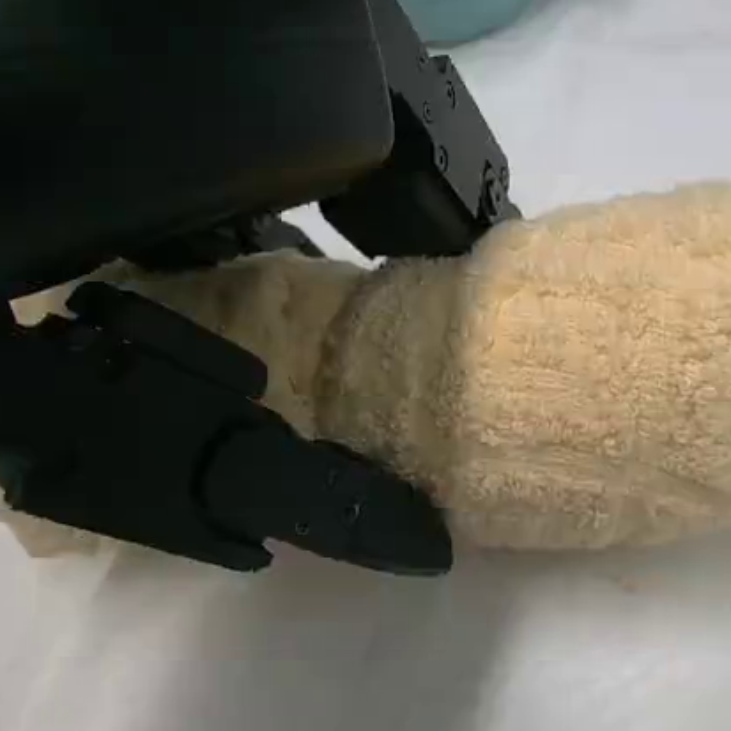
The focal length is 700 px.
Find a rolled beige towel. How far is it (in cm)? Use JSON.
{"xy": [607, 374], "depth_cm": 11.4}
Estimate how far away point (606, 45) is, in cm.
25.6
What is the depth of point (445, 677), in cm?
13.7
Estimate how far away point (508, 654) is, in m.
0.14
